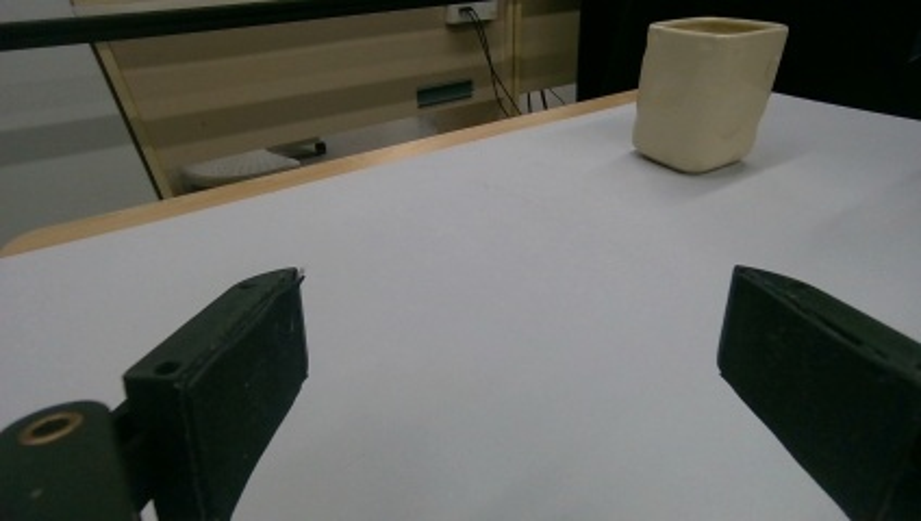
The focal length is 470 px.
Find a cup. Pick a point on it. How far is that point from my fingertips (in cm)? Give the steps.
Where the fingertips would meet: at (501, 291), depth ≈ 11.4 cm
Cup: at (711, 59), depth ≈ 33.7 cm
Forward = object depth − fingertip depth = 33.7 − 11.4 = 22.3 cm
Right of the fingertips ≈ 17.0 cm
Down from the fingertips ≈ -15.2 cm
Total distance = √(forward² + right² + down²) = √(22.3² + 17.0² + (-15.2)²) = 31.9 cm
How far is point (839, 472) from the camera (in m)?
0.071
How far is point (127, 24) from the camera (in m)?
0.840
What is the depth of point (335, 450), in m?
0.188
